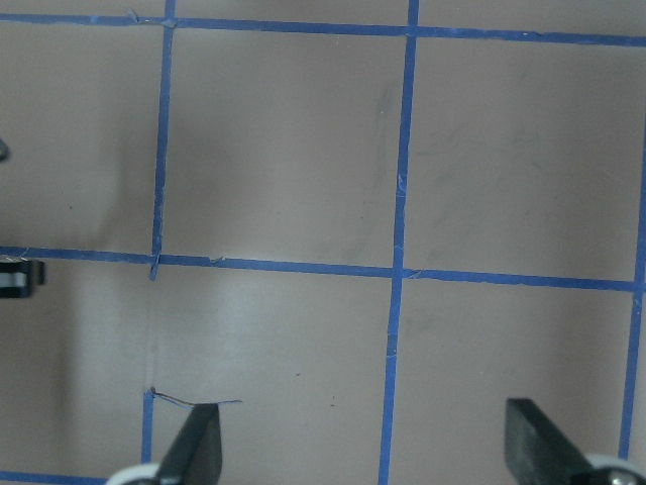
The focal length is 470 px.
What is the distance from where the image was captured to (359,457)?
47.9 centimetres

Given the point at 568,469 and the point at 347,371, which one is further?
the point at 347,371

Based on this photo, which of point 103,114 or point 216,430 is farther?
point 103,114

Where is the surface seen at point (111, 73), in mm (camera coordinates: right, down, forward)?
(-217, -172, 477)

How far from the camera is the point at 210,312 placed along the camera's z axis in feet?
1.576

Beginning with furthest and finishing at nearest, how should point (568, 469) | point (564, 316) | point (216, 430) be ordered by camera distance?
point (564, 316), point (216, 430), point (568, 469)

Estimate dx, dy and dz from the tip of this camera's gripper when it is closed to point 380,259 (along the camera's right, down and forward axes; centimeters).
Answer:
(4.3, -4.1, 31.2)

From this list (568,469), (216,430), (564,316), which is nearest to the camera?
(568,469)

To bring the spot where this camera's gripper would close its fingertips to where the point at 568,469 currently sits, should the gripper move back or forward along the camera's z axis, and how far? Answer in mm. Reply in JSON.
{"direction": "back", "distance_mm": 51}

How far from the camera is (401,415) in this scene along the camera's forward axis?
47.6 cm

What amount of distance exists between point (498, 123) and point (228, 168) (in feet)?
0.891

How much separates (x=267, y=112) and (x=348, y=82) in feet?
0.282

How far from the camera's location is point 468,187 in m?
0.466

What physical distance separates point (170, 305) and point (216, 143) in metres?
0.172

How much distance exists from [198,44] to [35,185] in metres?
0.221

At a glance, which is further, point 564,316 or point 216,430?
point 564,316

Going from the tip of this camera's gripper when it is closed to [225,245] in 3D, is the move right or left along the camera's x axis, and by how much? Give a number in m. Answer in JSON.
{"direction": "left", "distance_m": 0.113}

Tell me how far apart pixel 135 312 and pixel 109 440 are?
0.137m

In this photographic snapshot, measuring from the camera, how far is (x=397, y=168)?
469 millimetres

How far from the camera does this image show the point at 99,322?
485mm

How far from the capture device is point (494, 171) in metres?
0.465

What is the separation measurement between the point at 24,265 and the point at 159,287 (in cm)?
14.0

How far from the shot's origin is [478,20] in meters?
0.461

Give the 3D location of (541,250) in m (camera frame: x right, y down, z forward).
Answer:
(0.215, 0.007, 0.466)

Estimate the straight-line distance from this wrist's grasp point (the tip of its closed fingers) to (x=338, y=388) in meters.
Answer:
0.330

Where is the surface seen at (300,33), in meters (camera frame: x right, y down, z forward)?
(-0.025, -0.208, 0.468)

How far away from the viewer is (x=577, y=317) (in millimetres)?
467
